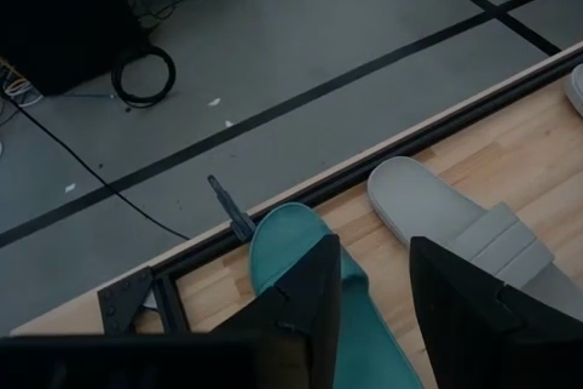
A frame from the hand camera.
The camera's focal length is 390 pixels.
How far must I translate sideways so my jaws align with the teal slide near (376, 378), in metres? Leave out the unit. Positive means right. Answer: 0.022
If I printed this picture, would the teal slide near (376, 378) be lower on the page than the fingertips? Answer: yes
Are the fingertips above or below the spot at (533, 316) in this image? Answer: above
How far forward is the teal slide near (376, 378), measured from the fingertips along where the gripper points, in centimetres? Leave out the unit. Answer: 17.4
